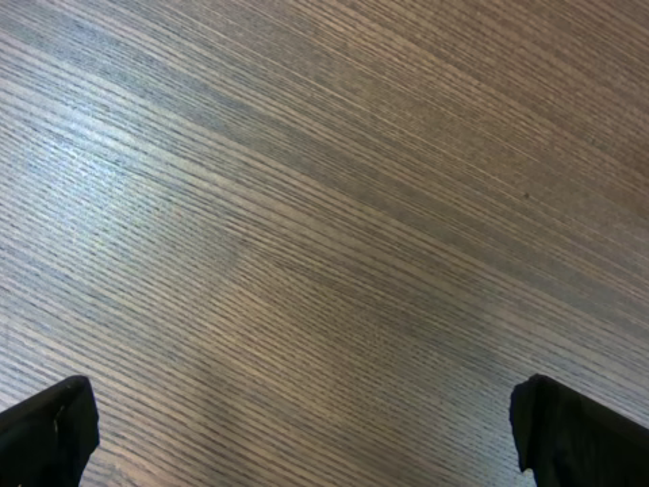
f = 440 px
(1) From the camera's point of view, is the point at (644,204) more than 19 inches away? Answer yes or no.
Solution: no
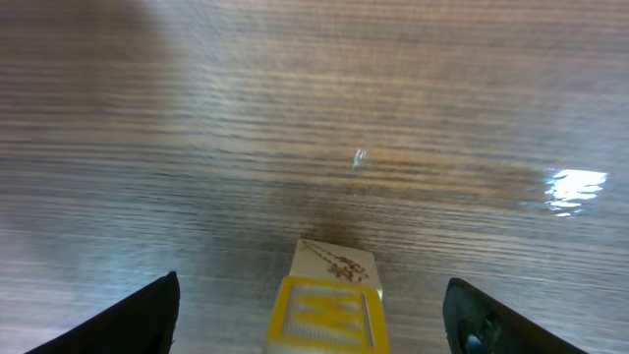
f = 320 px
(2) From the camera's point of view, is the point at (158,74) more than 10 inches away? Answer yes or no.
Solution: no
